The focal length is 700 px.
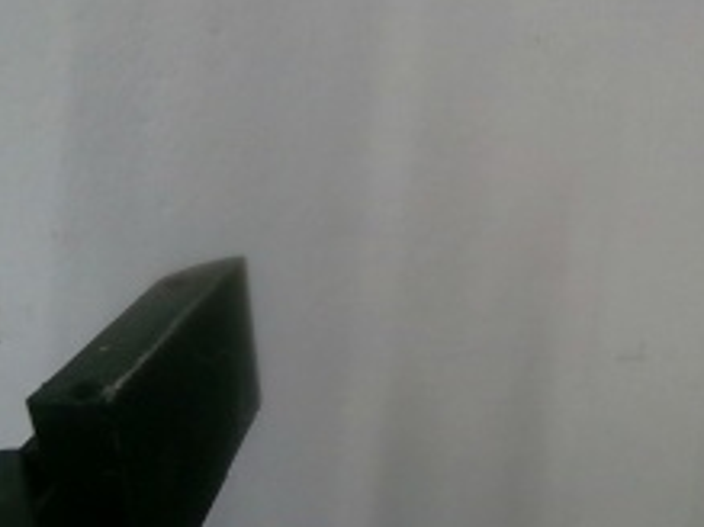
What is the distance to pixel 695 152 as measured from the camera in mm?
165

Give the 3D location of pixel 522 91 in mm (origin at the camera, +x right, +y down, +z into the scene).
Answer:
(42, -43, 169)

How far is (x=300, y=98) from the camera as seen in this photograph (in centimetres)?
17.5

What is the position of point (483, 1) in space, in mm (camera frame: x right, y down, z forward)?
(33, -64, 170)

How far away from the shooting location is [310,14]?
0.174m

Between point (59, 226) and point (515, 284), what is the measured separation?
0.114m

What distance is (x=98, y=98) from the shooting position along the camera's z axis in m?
0.181

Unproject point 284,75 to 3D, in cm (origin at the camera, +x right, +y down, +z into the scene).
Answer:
(-1.6, -4.6, 17.6)

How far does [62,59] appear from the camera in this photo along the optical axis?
7.14 inches

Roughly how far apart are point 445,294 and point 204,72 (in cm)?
8.0

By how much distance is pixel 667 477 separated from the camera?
0.169 m

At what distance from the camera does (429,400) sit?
17.5 cm

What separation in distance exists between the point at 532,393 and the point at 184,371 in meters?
0.113

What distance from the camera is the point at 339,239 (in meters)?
0.176

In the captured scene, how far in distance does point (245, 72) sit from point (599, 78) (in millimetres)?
87

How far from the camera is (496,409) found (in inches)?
6.82

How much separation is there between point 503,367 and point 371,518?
2.02 inches

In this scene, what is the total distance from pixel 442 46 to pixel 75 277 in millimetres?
107
